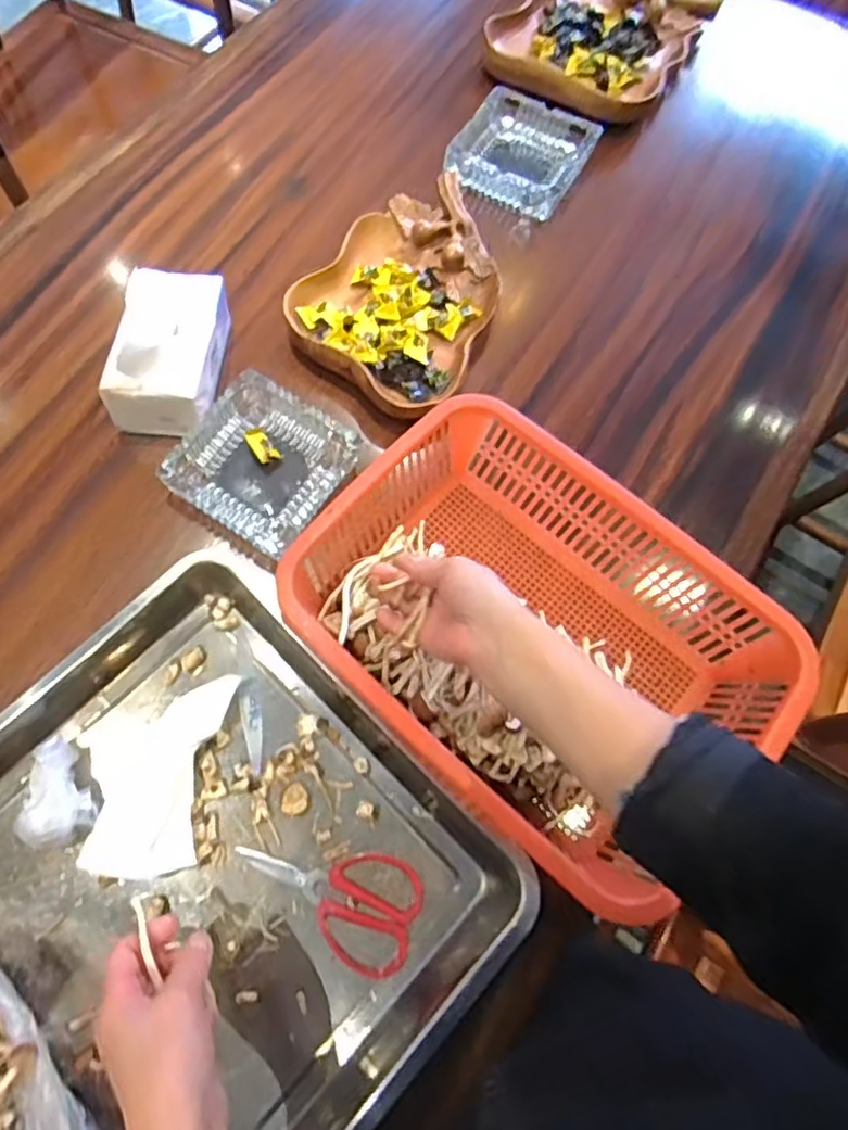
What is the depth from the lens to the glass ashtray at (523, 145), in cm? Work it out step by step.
Opposite edges: (464, 125), (575, 181)
Actual span across the view ≈ 15.8 cm
Span in pixels = √((575 − 464)² + (181 − 125)²) = 124 px
Focal length ≈ 660 px
Depth = focal length × actual span / span in pixels = 660 × 15.8 / 124 = 84.1 cm
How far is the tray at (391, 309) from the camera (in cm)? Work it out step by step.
Opposite edges: (293, 346), (459, 180)
Actual span across the view ≈ 26.2 cm
Span in pixels = √((459 − 293)² + (346 − 180)²) = 235 px
Depth = focal length × actual span / span in pixels = 660 × 26.2 / 235 = 73.6 cm
